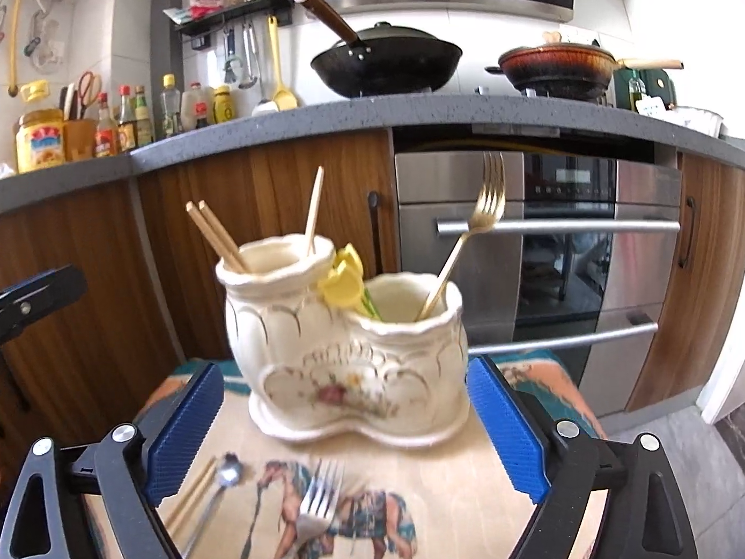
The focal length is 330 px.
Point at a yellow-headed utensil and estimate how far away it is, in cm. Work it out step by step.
Position in the image: (344, 278)
Edge pixels: (319, 295), (363, 281)
Size in pixels = √((363 - 319)² + (295 - 281)²) = 46 px
True size ≈ 2.8 cm
Distance from the camera = focal length × true size / size in pixels = 330 × 2.8 / 46 = 20.1 cm
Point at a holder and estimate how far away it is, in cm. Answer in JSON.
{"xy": [347, 343], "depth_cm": 20.7}
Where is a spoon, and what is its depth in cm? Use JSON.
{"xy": [228, 473], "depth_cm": 21.2}
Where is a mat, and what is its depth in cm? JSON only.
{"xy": [454, 483], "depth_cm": 18.9}
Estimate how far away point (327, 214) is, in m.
0.495
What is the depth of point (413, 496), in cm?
18.6
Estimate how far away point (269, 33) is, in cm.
82.5
